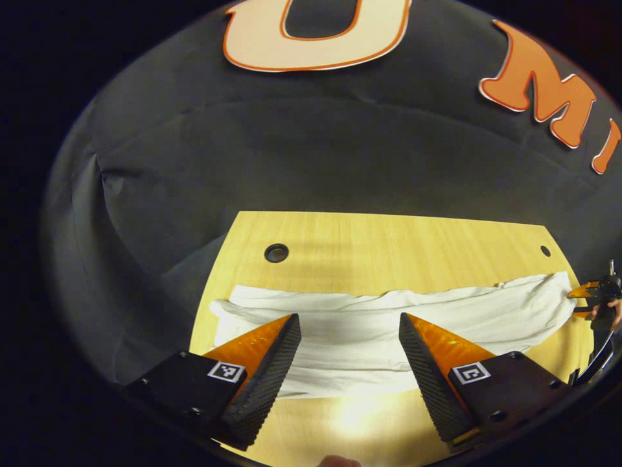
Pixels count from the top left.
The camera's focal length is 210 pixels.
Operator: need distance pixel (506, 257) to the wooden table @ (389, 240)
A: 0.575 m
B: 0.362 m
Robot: B: 0.362 m
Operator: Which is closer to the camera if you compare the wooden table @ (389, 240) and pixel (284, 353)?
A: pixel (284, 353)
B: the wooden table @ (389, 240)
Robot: A: pixel (284, 353)
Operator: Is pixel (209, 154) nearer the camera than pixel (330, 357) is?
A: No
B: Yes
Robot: A: No
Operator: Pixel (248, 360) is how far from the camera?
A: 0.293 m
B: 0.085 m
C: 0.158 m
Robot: B: 0.085 m
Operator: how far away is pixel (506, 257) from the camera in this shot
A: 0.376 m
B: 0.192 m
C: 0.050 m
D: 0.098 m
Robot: A: 0.376 m
